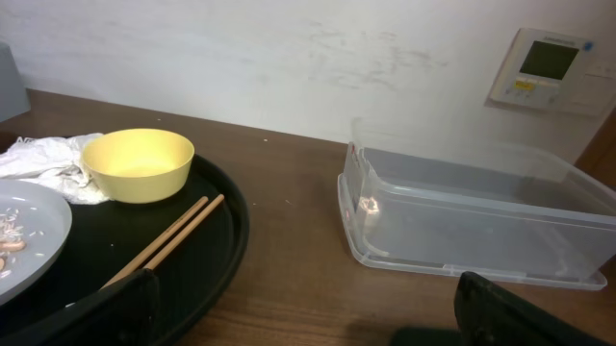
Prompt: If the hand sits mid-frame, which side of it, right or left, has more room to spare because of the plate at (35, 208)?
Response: right

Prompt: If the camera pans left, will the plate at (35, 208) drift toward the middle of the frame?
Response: yes

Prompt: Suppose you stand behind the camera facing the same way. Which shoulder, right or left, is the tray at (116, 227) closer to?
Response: left

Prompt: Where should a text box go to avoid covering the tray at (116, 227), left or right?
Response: right

